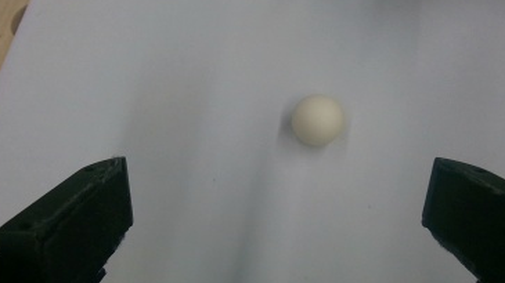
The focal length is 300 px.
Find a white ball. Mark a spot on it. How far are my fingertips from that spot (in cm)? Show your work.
Where the fingertips would meet: pixel (276, 167), depth ≈ 11.4 cm
White ball: pixel (318, 115), depth ≈ 22.2 cm
Ahead = object depth - fingertip depth = 22.2 - 11.4 = 10.8 cm
Right of the fingertips ≈ 4.1 cm
Down from the fingertips ≈ -3.2 cm
Total distance = √(ahead² + right² + down²) = √(10.8² + 4.1² + (-3.2)²) = 12.0 cm
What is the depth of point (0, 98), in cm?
30.3
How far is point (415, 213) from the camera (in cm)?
23.4
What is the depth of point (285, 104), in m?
0.268
